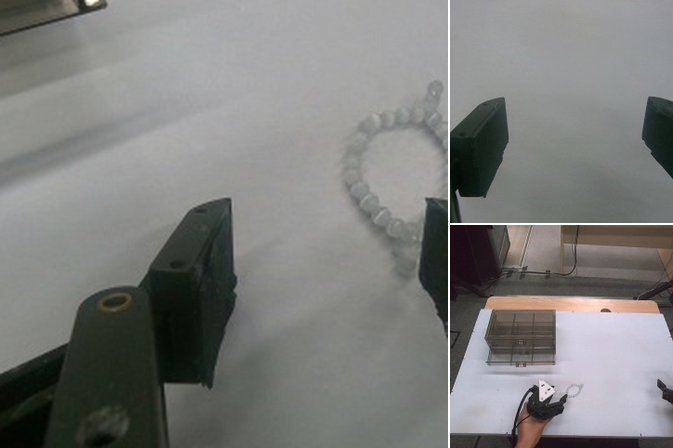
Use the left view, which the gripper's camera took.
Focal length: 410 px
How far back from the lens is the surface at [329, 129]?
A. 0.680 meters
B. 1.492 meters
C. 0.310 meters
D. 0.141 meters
D

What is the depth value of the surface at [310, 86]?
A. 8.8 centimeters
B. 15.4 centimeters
B

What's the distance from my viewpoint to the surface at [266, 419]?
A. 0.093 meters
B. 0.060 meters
A

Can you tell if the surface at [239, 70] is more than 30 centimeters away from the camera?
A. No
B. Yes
A

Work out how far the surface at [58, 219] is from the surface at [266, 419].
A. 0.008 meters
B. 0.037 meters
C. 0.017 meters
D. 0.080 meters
D

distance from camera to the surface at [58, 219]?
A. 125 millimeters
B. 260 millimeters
A

